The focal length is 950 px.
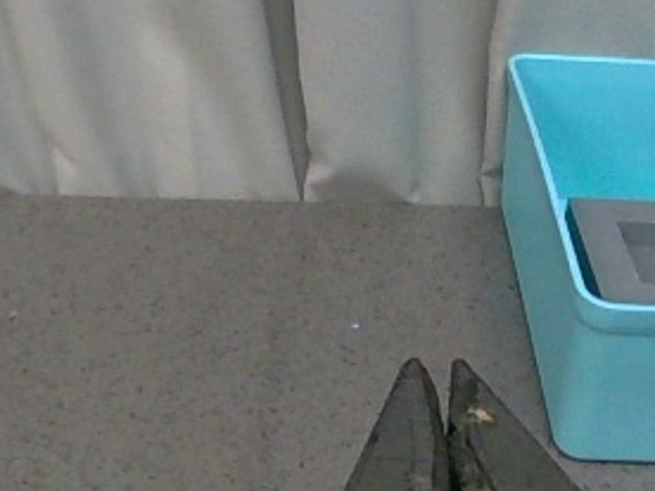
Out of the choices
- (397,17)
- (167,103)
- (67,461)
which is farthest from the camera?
(167,103)

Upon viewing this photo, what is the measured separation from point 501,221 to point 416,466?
543mm

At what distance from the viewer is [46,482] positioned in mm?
429

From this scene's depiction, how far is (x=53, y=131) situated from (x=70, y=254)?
3.38 inches

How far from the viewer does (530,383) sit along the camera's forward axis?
1.608ft

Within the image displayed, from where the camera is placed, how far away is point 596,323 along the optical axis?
387 mm

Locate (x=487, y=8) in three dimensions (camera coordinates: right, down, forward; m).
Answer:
(0.097, -0.143, 0.567)

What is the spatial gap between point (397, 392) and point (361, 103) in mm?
485

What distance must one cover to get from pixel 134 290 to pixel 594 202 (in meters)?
0.258

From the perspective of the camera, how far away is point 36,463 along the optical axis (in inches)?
17.23

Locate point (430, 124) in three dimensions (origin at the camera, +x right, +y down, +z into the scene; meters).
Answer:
(0.066, -0.078, 0.606)

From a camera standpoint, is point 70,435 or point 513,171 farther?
point 513,171

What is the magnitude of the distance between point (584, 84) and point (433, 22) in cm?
10.2

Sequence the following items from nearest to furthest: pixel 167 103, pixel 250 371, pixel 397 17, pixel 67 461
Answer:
pixel 67 461, pixel 250 371, pixel 397 17, pixel 167 103

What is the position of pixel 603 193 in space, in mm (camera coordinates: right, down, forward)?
(182, -35, 624)

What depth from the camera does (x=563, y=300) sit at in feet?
1.384

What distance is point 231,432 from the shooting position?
0.456 m

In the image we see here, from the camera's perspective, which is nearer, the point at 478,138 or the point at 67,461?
the point at 67,461

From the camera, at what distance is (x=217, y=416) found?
1.525 ft

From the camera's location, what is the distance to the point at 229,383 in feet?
1.587

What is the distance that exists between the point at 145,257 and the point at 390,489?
1.658 ft

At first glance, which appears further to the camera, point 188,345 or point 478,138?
point 478,138

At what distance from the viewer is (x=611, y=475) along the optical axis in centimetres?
44.1
